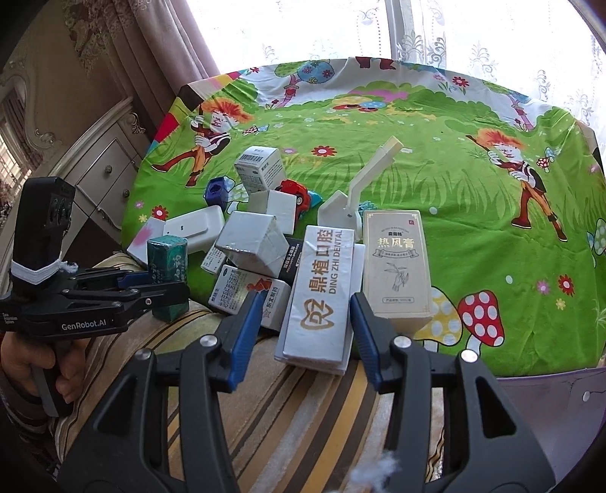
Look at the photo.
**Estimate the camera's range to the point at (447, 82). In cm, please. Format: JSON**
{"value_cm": 40.1}

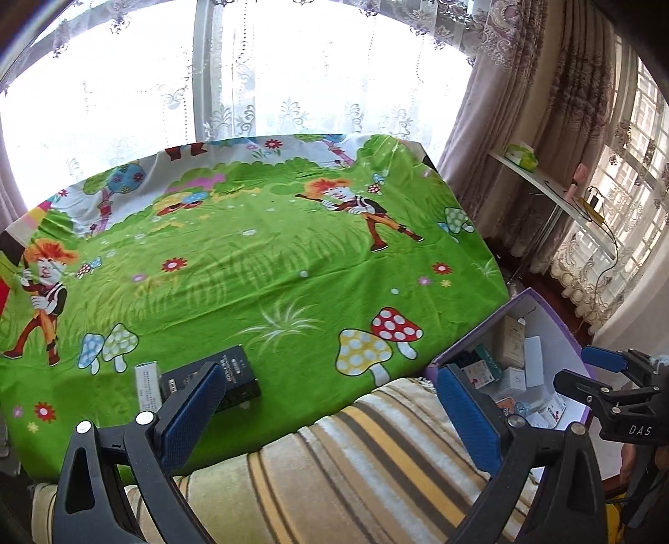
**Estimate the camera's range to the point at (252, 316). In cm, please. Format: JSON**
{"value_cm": 28.1}

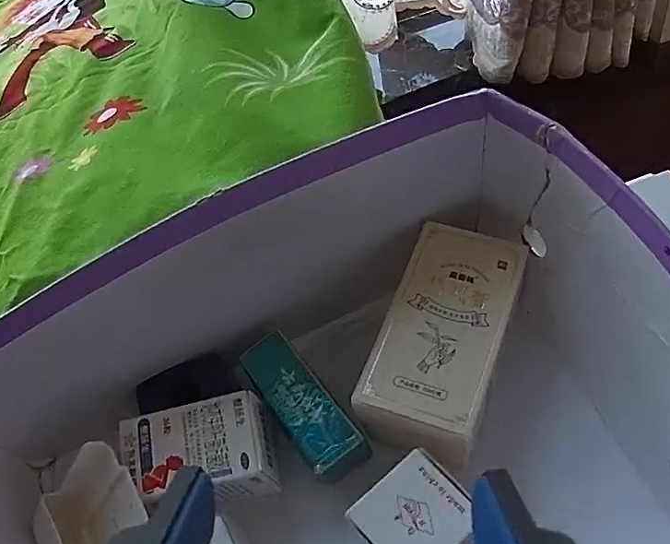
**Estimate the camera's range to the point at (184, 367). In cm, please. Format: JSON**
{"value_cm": 27.0}

